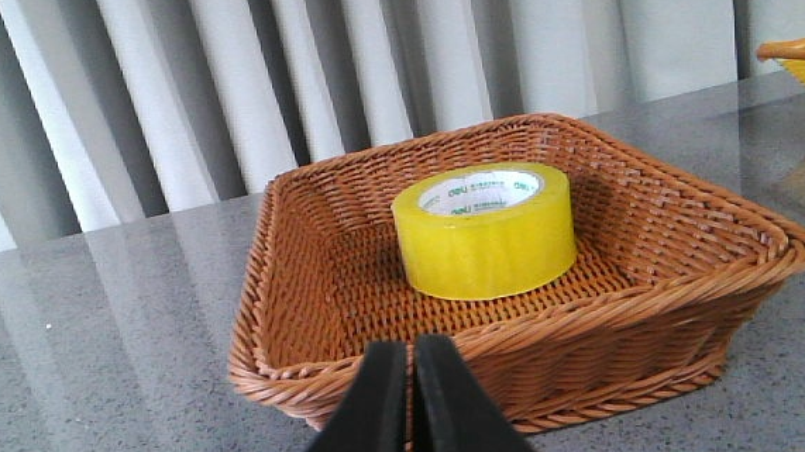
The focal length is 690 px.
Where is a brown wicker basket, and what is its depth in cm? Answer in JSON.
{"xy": [680, 258], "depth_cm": 34.3}
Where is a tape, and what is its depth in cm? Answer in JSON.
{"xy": [482, 230], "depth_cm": 37.5}
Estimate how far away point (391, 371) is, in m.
0.100
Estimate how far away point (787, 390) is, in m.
0.289
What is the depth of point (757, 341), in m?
0.325
